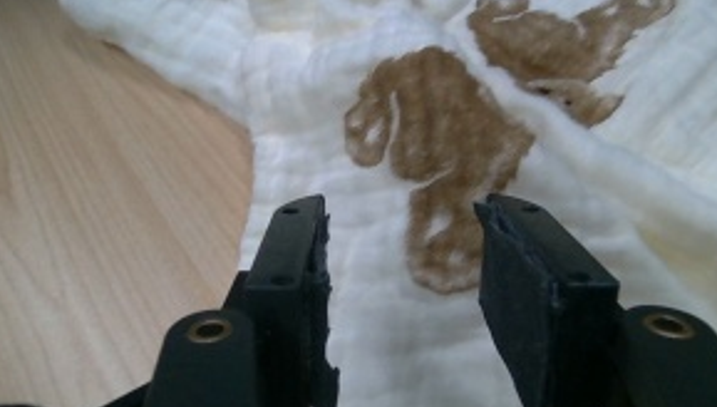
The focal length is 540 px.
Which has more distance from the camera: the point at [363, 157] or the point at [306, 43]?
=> The point at [306, 43] is further.
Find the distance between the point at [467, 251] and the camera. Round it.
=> 13 cm or so.
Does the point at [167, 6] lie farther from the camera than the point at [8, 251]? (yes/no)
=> Yes.
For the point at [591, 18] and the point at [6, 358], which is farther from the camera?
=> The point at [591, 18] lies farther out.
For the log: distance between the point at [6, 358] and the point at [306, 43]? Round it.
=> roughly 13 cm
